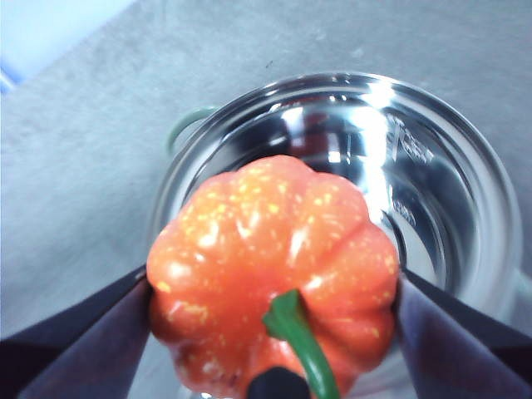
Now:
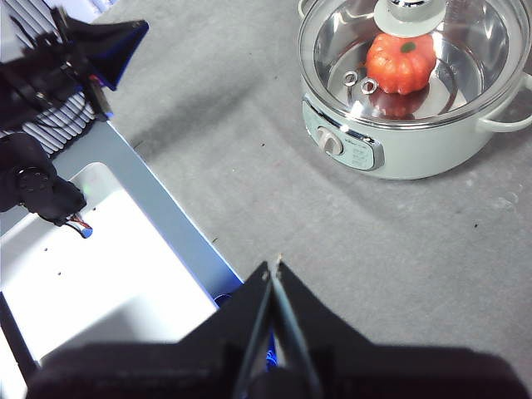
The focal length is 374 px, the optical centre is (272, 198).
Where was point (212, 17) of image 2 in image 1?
[90, 135]
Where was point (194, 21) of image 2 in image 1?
[67, 140]
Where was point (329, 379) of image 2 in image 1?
on the gripper
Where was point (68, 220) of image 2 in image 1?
out of view
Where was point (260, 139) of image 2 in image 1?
hidden
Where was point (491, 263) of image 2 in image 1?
out of view
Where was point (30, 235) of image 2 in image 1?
out of view
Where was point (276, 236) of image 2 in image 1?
out of view
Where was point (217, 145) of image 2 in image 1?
hidden
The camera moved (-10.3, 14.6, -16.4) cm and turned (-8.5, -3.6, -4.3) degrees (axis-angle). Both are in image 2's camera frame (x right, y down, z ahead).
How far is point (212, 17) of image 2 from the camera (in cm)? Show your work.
Same point in image 1: (90, 135)
Lens distortion: small
With the camera's turn undone = (90, 135) rotated by (8.5, 3.6, 4.3) degrees = (119, 66)
Shift in x = 119 - 212 = -93 px
Pixels from centre = 119 - 272 = -153 px
Depth = (focal length * move right - pixels from centre * move ahead) / shift = (374 * (-10.3) - (-153) * (-16.4)) / (-93) = (-3852.2 - 2509.2) / (-93) = -6361.4 / (-93) = 68.4 cm
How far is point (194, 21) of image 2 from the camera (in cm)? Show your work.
Same point in image 1: (67, 140)
Lens distortion: small
With the camera's turn undone = (67, 140) rotated by (8.5, 3.6, 4.3) degrees = (97, 70)
Shift in x = 97 - 194 = -97 px
Pixels from centre = 97 - 272 = -175 px
Depth = (focal length * move right - pixels from centre * move ahead) / shift = (374 * (-10.3) - (-175) * (-16.4)) / (-97) = (-3852.2 - 2870) / (-97) = -6722.2 / (-97) = 69.3 cm
